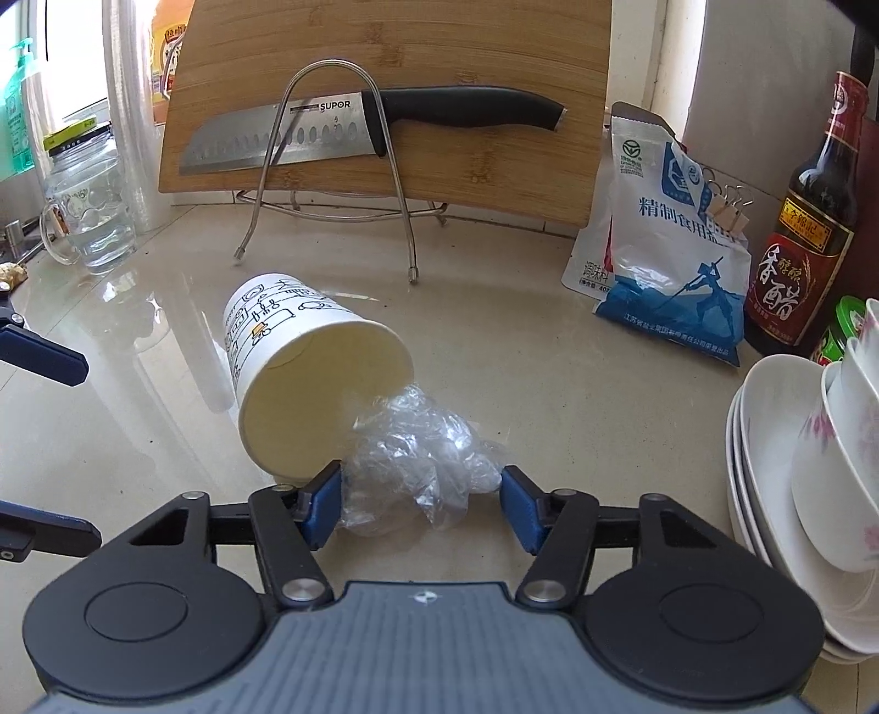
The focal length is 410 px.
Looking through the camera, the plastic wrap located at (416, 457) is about 12.8 centimetres away.
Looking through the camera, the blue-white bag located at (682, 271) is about 22.0 centimetres away.
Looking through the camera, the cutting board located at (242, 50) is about 22.1 centimetres away.
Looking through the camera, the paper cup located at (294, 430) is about 12.8 centimetres away.
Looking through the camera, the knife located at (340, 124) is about 23.3 centimetres away.
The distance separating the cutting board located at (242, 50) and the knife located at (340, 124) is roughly 12.6 centimetres.
